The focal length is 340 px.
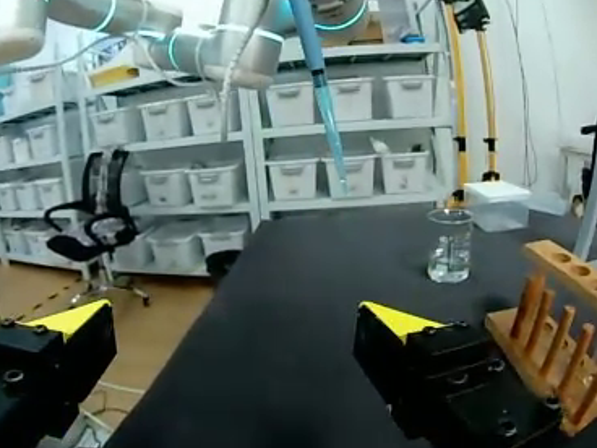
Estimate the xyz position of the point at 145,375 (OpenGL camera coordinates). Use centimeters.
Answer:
(-62.4, -67.6, -126.8)

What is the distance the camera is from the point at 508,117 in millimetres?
2126

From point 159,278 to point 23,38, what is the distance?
2144 millimetres

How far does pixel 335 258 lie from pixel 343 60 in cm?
173.0

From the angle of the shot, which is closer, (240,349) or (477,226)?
(240,349)

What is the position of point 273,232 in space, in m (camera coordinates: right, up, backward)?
(-0.050, -0.018, -0.680)

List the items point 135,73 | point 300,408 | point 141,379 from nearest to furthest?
point 300,408, point 141,379, point 135,73

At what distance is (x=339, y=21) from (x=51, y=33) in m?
3.31

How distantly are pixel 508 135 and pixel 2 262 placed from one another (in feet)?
14.82

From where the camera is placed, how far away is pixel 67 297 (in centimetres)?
189.2

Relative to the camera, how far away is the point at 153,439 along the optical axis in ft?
0.64

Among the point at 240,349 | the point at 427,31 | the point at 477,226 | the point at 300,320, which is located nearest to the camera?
the point at 240,349

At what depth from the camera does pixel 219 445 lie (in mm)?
198

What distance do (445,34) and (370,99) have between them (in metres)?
0.60

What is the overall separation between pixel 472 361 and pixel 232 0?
492mm

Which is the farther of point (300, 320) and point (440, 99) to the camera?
point (440, 99)

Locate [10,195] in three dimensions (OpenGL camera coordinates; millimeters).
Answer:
(-2433, 177, -2157)

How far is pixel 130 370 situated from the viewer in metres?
1.28

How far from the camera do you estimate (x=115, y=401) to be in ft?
3.56

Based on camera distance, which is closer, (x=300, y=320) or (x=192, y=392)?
(x=192, y=392)

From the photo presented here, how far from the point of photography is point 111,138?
1.88 metres

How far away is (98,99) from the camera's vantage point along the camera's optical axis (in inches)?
86.50

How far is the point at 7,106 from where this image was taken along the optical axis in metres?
2.02
